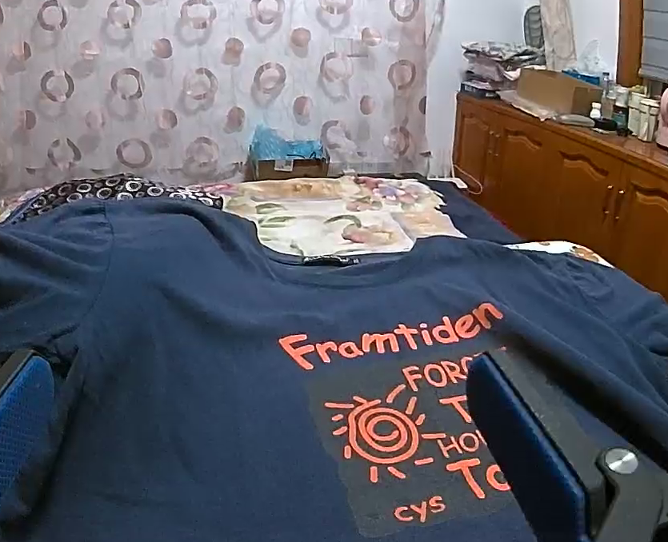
Operator: Tell me how far into the scene point x=470, y=507 sits, measured from the camera.
Robot: roughly 25.9 cm
Operator: Tell me how far into the scene point x=315, y=87 sits, measured from the camera.
Robot: roughly 210.6 cm
Operator: Tell me how far into the scene point x=278, y=125 sits, measured from the camera.
Robot: roughly 213.7 cm
Operator: Tell me how far into the scene point x=279, y=149 sits, measured from the camera.
Robot: roughly 207.6 cm
Operator: Tell me how far into the scene point x=562, y=369 sits, measured from the camera.
Robot: roughly 35.1 cm
Operator: Tell me how far into the scene point x=549, y=261 sits, measured from the camera.
Robot: roughly 52.7 cm
